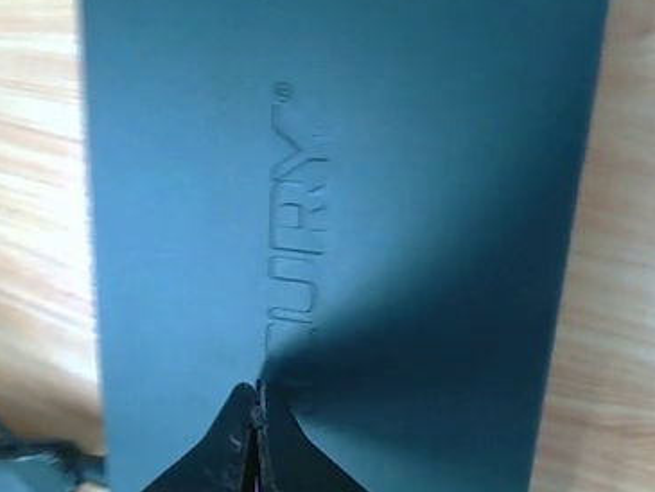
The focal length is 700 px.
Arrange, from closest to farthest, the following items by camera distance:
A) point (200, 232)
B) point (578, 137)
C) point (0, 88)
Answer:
point (578, 137) → point (200, 232) → point (0, 88)

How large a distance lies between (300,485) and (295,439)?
0.064ft

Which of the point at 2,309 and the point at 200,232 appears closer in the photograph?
the point at 200,232

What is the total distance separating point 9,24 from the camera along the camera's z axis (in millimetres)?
179

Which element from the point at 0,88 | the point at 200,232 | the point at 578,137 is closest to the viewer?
the point at 578,137

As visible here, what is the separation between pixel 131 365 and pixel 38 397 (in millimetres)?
74

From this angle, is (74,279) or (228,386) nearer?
(228,386)

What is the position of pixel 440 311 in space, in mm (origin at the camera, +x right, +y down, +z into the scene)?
(21, 12, 131)

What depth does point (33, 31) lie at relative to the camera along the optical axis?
17.7cm

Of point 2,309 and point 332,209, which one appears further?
point 2,309

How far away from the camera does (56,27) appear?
0.572 feet

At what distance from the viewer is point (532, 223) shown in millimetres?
124

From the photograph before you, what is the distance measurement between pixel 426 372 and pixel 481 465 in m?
0.02

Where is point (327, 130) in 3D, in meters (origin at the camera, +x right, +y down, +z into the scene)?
(0.000, -0.021, 0.130)

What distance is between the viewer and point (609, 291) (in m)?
0.15

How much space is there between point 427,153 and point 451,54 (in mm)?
17

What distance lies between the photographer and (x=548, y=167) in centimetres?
12.1

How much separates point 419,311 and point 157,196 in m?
0.06

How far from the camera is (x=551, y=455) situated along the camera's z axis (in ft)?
0.53

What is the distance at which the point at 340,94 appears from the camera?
0.420 ft

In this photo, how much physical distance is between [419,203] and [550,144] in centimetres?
2.4

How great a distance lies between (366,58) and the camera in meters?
0.13

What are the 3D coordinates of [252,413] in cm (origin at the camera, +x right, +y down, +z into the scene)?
(-1.3, 2.9, 11.9)
